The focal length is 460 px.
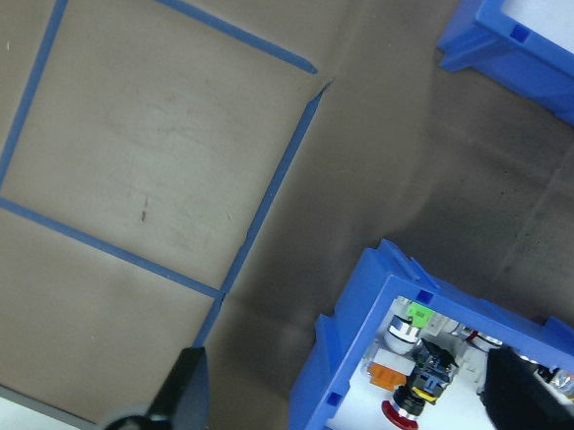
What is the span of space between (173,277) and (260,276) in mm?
86

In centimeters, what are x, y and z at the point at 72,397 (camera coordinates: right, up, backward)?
(-22.5, -19.2, -48.6)

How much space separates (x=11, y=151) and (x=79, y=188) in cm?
7.1

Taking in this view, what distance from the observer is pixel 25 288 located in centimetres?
46.4

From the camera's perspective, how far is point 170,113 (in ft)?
1.401

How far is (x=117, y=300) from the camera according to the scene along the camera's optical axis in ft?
1.522

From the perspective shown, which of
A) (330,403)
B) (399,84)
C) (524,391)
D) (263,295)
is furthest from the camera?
(263,295)

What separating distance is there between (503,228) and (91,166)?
40.1 centimetres

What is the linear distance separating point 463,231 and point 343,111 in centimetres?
16.5

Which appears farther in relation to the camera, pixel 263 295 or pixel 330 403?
pixel 263 295

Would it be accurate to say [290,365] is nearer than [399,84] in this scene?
No

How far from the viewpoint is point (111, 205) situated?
1.460 ft

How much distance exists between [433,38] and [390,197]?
0.149 meters

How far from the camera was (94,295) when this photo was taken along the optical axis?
1.521 ft

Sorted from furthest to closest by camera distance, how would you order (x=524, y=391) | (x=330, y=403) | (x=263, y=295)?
(x=263, y=295) → (x=330, y=403) → (x=524, y=391)

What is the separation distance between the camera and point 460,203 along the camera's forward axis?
1.424 ft

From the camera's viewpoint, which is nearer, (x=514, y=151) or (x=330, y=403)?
(x=330, y=403)

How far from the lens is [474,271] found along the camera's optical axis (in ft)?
1.463

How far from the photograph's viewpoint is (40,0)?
1.350 ft

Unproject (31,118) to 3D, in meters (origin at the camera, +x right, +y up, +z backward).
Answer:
(-0.238, 0.090, -0.432)

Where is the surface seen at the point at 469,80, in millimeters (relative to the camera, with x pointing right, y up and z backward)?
(167, 124, -412)

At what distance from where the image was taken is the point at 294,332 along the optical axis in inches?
18.29

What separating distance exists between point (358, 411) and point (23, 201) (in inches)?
15.23
